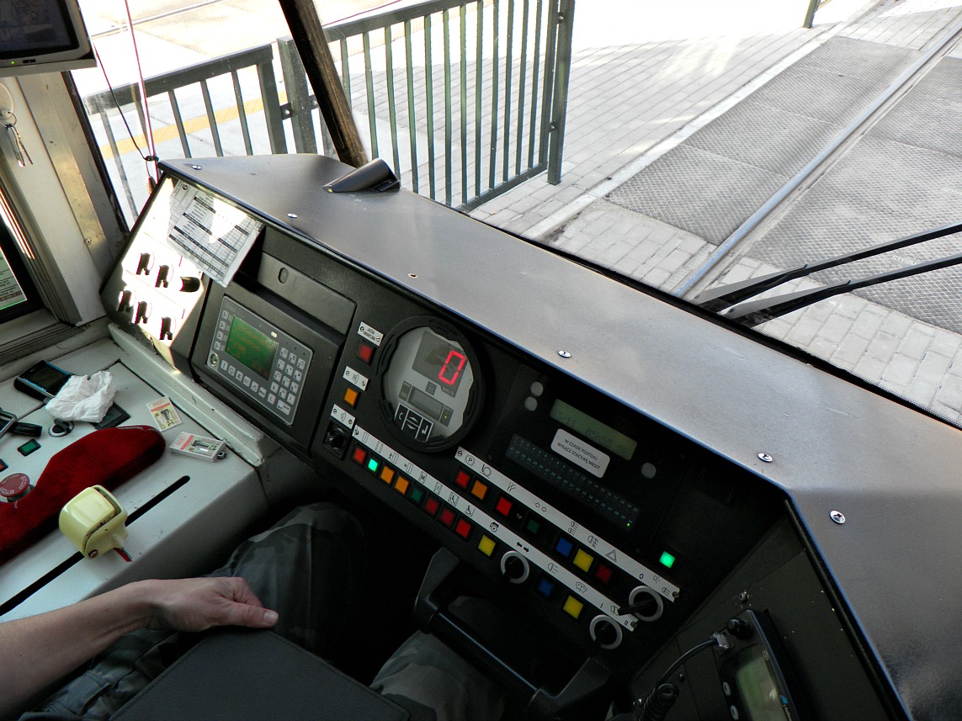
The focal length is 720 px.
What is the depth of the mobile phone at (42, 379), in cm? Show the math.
Edges: (13, 384), (71, 375)
Physical span across the view ~ 8.9 cm
Span in the image = sqrt((71 - 13)**2 + (384 - 375)**2) = 59 px
Distance = focal length * physical span / span in the image = 720 * 8.9 / 59 = 108.6 cm
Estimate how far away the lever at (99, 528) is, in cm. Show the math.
Edges: (95, 485), (95, 557)
Physical span across the view ~ 8.7 cm
Span in the image = 557 - 485 = 72 px
Distance = focal length * physical span / span in the image = 720 * 8.7 / 72 = 87.0 cm
